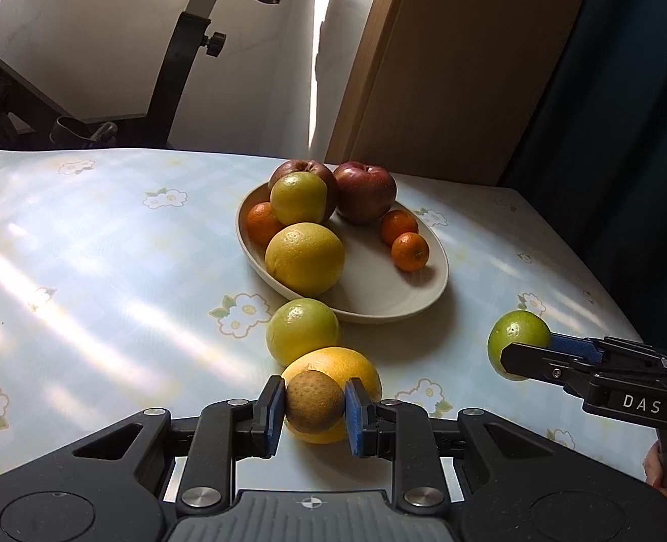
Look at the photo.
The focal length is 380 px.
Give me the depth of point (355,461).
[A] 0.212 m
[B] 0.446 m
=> A
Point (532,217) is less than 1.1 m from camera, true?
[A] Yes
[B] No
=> A
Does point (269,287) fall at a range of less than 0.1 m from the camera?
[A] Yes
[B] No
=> B
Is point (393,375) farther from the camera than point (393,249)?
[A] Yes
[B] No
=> B
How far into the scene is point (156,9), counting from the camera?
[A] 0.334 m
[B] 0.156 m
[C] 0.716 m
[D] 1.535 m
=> C
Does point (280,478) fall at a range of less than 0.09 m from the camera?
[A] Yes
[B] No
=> B
